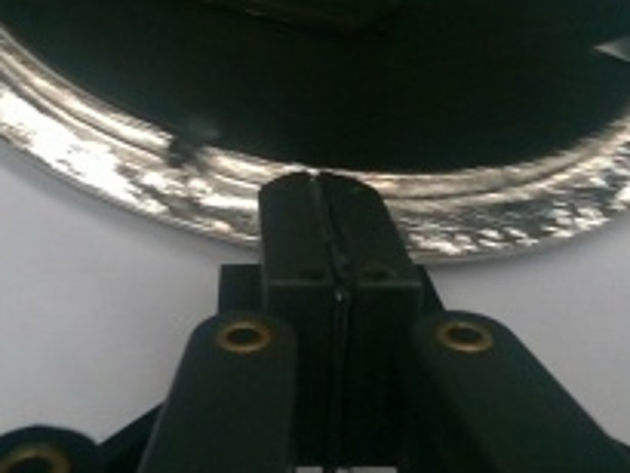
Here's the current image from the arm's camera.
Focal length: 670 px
Estimate depth: the point at <170, 75>. Answer in a sentence.
The camera is 11.0 cm from the point at <170, 75>.
How do the point at <336, 59> and the point at <385, 234> compare, which is closer to the camera? Answer in a sentence.
The point at <385, 234> is nearer the lens.
How far into the scene is the point at <106, 268>, counting from the camera? Tell me briefly.
9.6 cm or so.
Say the depth of the point at <232, 90>. Answer in a sentence.
The point at <232, 90> sits about 10.9 cm away.
Give the depth of the point at <597, 281> relative to the camera. Answer in a sentence.
Its depth is about 11.6 cm.
Please report the distance between the lens and the point at <271, 47>. Tell me briefly.
11.7 cm from the camera.
